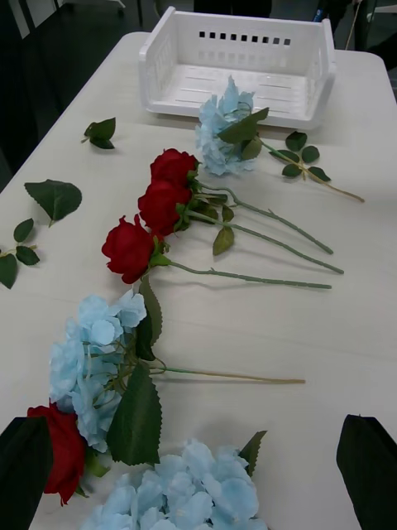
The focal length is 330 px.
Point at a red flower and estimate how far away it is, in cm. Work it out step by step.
Position in the image: (173, 166)
Opposite edges: (152, 163), (192, 170)
Apparent size = √((192 - 152)² + (170 - 163)²) = 41 px
Physical size ≈ 6.4 cm
Depth = focal length · physical size / apparent size = 330 · 6.4 / 41 = 51.5 cm
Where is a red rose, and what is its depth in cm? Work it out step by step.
Position in the image: (69, 451)
Opposite edges: (50, 403), (71, 495)
Apparent size = √((71 - 50)² + (495 - 403)²) = 94 px
Physical size ≈ 8.3 cm
Depth = focal length · physical size / apparent size = 330 · 8.3 / 94 = 29.1 cm
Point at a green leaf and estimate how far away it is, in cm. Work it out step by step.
Position in the image: (136, 429)
Opposite edges: (132, 465), (137, 365)
Apparent size = √((137 - 132)² + (465 - 365)²) = 100 px
Physical size ≈ 8.7 cm
Depth = focal length · physical size / apparent size = 330 · 8.7 / 100 = 28.7 cm
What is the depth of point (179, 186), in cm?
47.7
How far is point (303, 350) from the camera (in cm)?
40.3
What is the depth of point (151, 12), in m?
2.929
